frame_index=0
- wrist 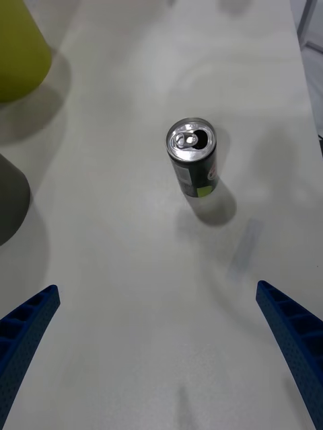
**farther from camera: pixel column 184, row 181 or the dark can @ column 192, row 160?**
pixel column 184, row 181

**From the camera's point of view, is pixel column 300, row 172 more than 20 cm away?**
yes

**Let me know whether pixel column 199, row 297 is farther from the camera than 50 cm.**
no

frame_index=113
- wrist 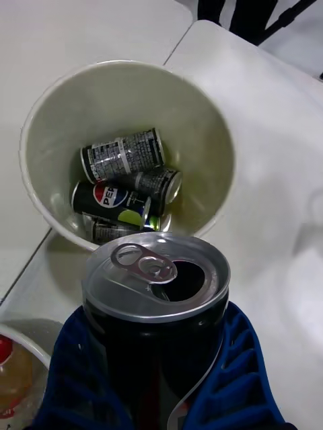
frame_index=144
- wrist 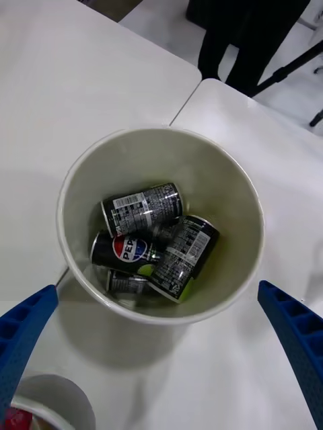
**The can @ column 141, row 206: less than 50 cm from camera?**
yes

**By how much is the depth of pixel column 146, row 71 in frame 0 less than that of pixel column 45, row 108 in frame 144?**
10.6 cm

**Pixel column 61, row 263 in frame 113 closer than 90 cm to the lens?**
yes

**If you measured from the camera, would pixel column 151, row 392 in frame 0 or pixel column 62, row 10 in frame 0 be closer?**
pixel column 151, row 392 in frame 0

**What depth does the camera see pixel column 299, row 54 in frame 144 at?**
214.8 cm

